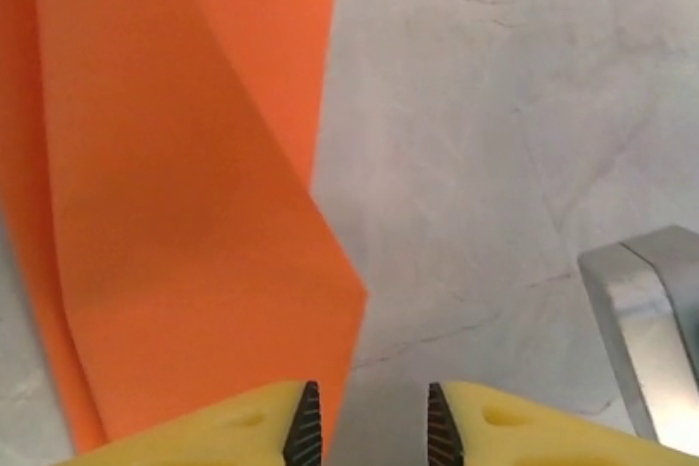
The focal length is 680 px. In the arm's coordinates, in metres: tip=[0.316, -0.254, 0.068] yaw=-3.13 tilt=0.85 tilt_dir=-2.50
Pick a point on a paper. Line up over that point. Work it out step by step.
Paper: at (174, 229)
Spot straight below the gripper: (208, 350)
Gap right in the picture ≈ -0.009 m
Gap up in the picture ≈ 0.024 m
Picture right, in the arm's axes = (cos(yaw), sin(yaw)) = (cos(-3.13), sin(-3.13)) = (-1.000, -0.012)
Picture up, in the arm's axes = (-sin(yaw), cos(yaw)) = (0.012, -1.000)
Move = gap right × picture right + gap up × picture up = -0.009 × (-1.000, -0.012) + 0.024 × (0.012, -1.000) = (0.009, -0.024) m
Target = tip + move = (0.316, -0.254) + (0.009, -0.024) = (0.325, -0.278) m
Distance to move = √(0.009² + (-0.024)²) = 0.026 m
Lined up already (within 0.02 m)? 0.026 ≥ 0.02, so no
